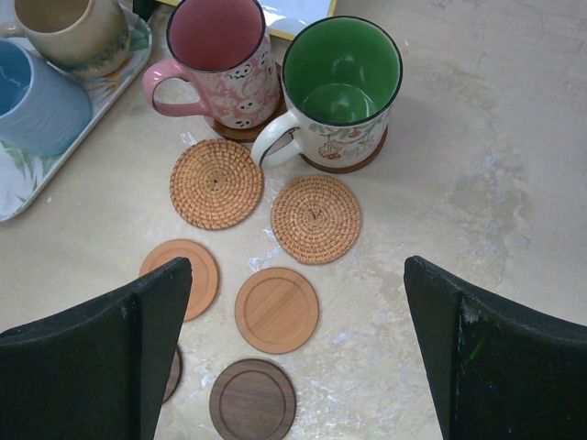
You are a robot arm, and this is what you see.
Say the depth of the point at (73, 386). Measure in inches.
The point at (73, 386) has a depth from the camera of 2.9 in.
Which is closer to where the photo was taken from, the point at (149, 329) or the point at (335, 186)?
Comparing the point at (149, 329) and the point at (335, 186), the smaller distance from the camera belongs to the point at (149, 329).
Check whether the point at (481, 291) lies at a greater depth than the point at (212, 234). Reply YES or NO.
NO
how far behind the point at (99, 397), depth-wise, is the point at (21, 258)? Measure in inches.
From the camera, the point at (21, 258) is more distant than the point at (99, 397) by 13.1 in.
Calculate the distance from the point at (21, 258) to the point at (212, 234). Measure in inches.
The segment joining the point at (21, 258) and the point at (212, 234) has a length of 9.0 in.
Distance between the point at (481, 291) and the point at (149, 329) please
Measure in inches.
The Euclidean distance from the point at (481, 291) to the point at (149, 329) measures 3.9 in.
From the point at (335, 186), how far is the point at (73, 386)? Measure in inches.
Going straight from the point at (335, 186) to the point at (73, 386) covers 13.7 in.
